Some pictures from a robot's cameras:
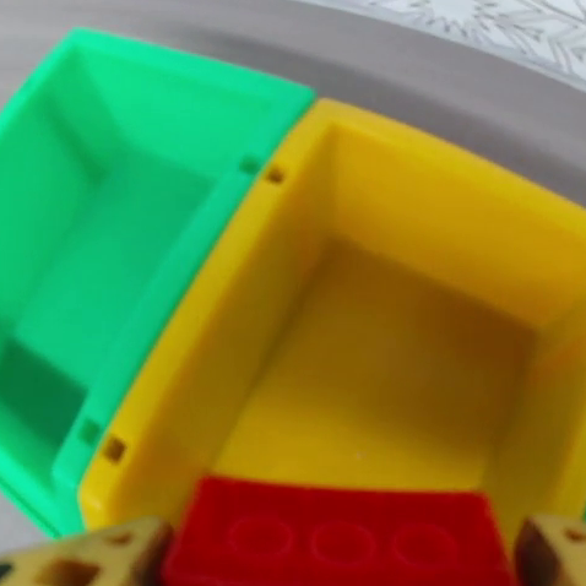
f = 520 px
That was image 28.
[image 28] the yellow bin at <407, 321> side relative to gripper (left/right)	right
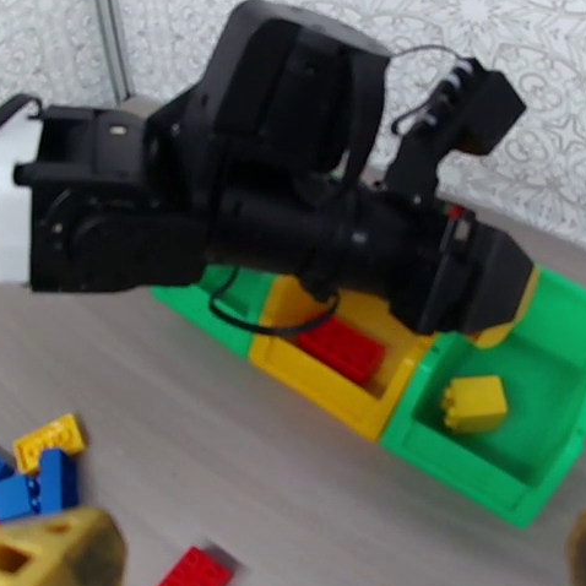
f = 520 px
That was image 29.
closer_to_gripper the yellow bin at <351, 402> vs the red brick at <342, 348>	yellow bin
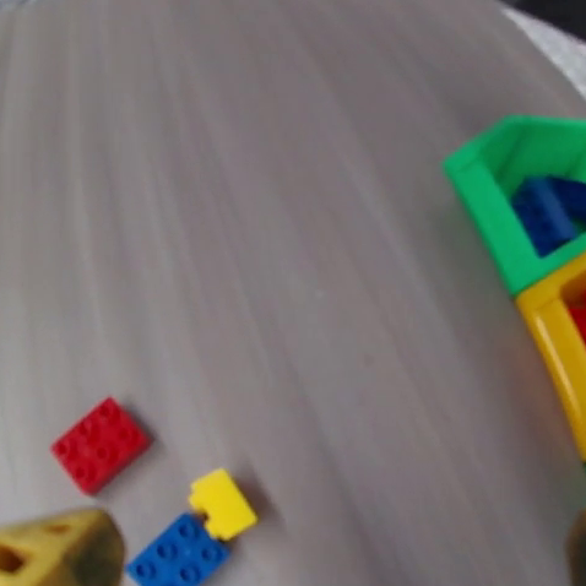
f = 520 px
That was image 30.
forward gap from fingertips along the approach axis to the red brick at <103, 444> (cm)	11.6
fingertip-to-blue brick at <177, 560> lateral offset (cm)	8.8 left
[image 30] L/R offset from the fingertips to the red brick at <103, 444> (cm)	13.1 left
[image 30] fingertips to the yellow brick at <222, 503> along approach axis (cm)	9.8
